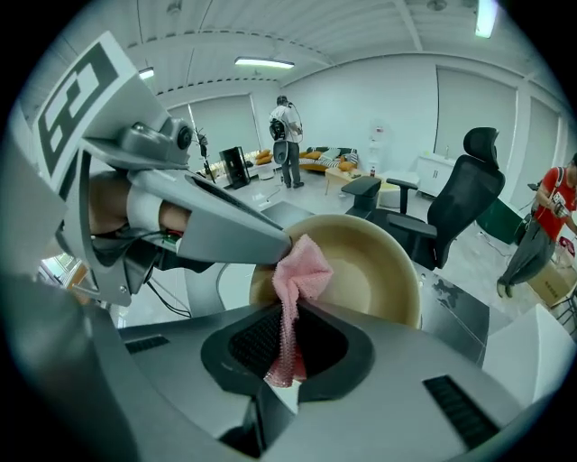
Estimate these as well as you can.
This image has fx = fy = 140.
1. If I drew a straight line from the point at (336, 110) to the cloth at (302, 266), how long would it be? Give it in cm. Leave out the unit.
366.2
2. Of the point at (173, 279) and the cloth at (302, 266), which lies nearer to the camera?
cloth at (302, 266)
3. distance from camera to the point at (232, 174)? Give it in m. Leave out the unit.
3.252
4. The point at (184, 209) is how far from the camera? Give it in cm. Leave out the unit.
5.6
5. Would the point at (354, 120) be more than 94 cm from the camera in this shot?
Yes
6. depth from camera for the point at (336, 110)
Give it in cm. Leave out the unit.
234.2
